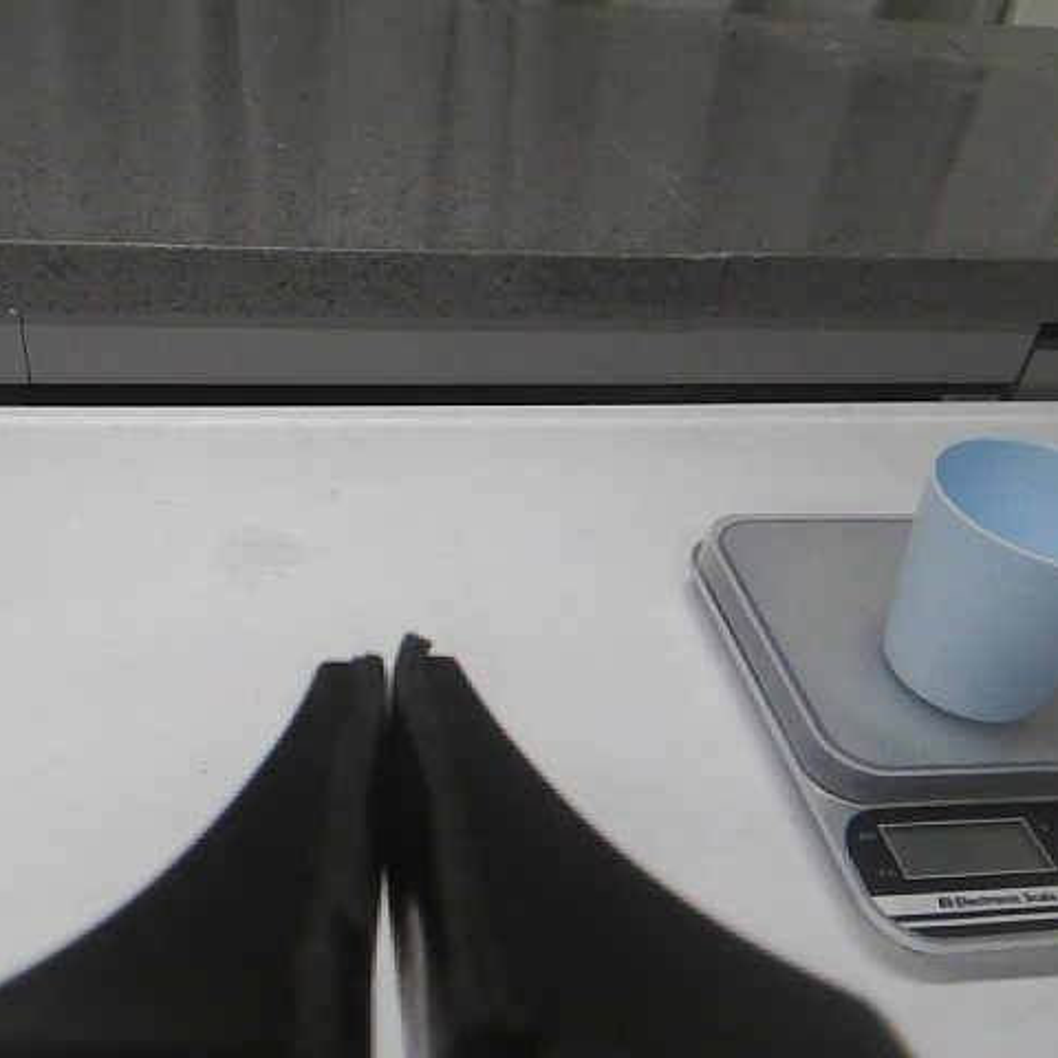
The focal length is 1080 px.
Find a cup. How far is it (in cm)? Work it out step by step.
Location: (988, 616)
Endpoints: (966, 717), (1035, 443)
Size in pixels = sqrt((1035 - 966)^2 + (717 - 443)^2) = 283 px
Physical size: about 10.1 cm
Depth = focal length * physical size / size in pixels = 1080 * 10.1 / 283 = 38.5 cm
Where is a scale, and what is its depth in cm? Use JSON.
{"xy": [953, 821], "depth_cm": 37.8}
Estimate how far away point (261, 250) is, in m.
0.53
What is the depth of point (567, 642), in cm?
45.7
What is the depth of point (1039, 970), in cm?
35.2
